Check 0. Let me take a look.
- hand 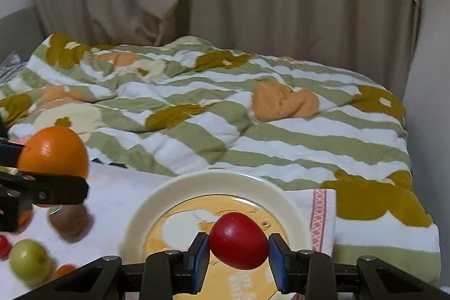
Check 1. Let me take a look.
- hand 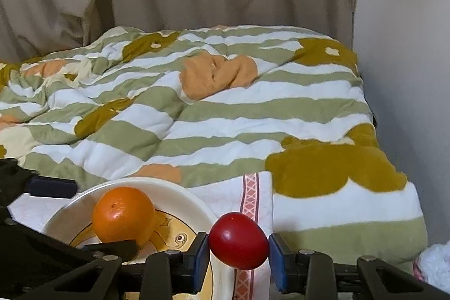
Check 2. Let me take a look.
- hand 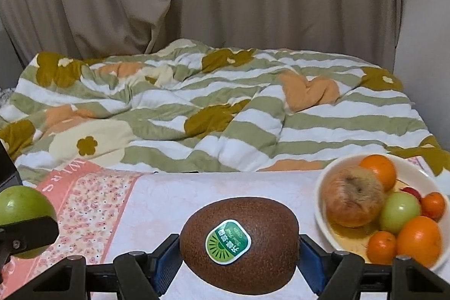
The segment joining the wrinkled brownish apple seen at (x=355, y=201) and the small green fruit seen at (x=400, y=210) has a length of 2.4 in.
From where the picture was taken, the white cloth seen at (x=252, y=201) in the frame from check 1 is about 11.1 in away.
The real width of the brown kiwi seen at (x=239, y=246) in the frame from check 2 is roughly 2.1 in.
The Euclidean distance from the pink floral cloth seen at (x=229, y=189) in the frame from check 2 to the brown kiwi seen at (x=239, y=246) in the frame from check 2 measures 11.0 in.
